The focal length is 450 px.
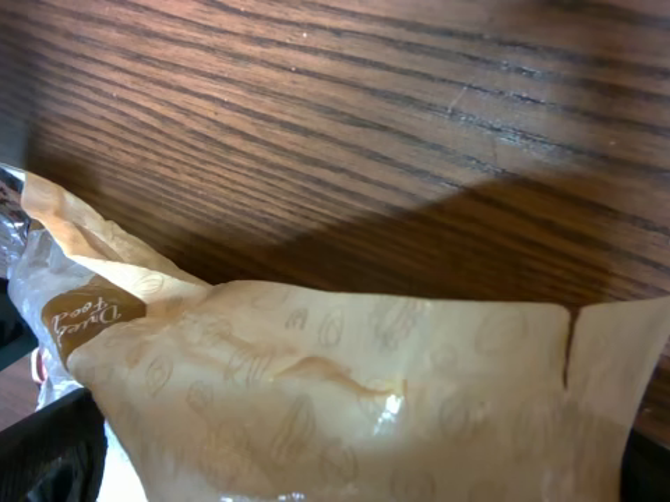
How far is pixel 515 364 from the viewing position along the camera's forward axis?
3.33 inches

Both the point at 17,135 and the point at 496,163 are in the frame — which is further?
the point at 17,135

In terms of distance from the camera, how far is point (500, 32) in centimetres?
8.0

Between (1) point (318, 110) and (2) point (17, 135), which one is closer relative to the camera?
(1) point (318, 110)

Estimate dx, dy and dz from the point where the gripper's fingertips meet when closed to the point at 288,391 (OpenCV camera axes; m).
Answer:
(-0.009, -0.007, -0.007)

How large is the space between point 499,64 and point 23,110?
149 mm

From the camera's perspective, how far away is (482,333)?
0.291 ft

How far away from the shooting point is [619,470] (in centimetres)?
7.1

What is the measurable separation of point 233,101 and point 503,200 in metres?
0.067

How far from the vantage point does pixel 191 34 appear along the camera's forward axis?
0.357ft

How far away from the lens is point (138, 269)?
4.68 inches

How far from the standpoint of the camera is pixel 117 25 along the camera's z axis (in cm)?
11.9

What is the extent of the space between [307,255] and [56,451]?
6.5cm

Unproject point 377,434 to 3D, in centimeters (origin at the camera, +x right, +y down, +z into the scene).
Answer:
(0.8, 3.4, 8.3)

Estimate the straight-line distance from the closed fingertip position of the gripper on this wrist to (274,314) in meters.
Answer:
0.027

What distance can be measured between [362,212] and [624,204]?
0.052m

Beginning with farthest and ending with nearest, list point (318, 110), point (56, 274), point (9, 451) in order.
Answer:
point (56, 274), point (318, 110), point (9, 451)

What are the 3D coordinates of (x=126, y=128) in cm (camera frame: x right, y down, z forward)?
(-6.0, -3.5, 13.0)

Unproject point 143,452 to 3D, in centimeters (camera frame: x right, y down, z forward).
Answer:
(-3.6, 3.8, 8.6)

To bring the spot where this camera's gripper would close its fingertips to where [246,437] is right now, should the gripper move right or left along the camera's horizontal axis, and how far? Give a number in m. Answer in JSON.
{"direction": "left", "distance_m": 0.017}

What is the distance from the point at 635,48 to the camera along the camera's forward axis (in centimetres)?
7.2

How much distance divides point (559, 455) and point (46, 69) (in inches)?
6.54

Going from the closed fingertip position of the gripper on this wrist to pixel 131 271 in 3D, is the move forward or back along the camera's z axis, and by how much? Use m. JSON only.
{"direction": "forward", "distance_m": 0.024}

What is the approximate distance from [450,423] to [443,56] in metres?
0.068

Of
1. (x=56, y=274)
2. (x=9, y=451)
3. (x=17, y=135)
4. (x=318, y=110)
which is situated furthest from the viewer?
(x=17, y=135)

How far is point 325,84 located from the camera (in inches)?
3.85

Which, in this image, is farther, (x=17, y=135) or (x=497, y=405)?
(x=17, y=135)
